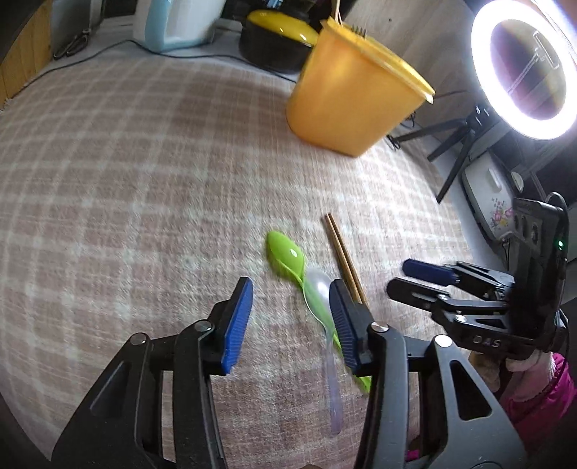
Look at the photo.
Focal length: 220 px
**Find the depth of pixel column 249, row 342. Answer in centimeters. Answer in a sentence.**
The camera is separated from pixel column 249, row 342 by 13.9 cm.

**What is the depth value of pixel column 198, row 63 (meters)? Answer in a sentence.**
In camera coordinates, pixel column 198, row 63 has a depth of 0.249 m.

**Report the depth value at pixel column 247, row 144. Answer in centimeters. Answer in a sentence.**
Measured from the camera, pixel column 247, row 144 is 21.5 cm away.

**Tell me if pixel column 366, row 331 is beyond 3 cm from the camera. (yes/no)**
yes

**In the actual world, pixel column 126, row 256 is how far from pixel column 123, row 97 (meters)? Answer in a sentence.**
Between pixel column 126, row 256 and pixel column 123, row 97, the distance is 0.198 m.

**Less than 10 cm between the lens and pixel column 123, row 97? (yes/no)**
no

